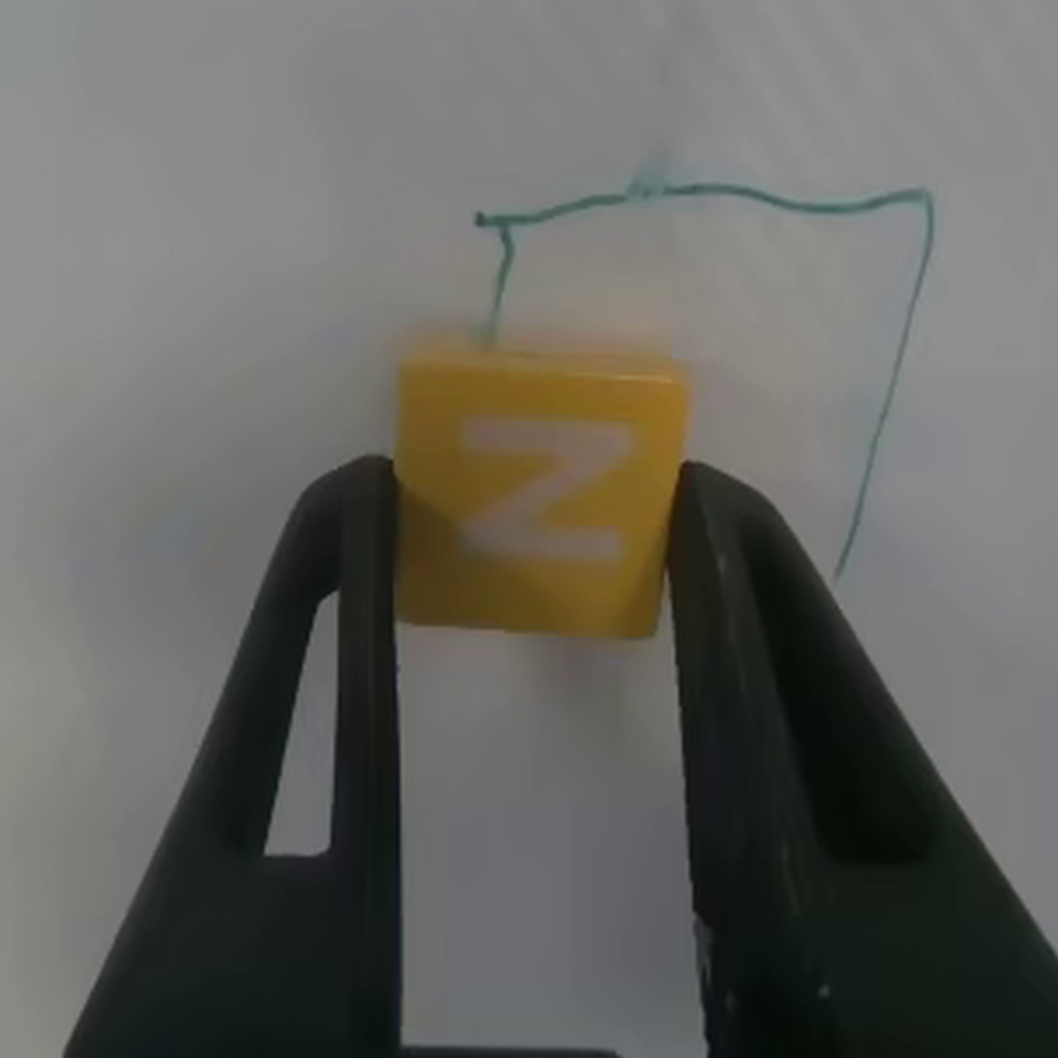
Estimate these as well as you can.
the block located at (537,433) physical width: 3 cm.
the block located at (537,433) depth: 12 cm.
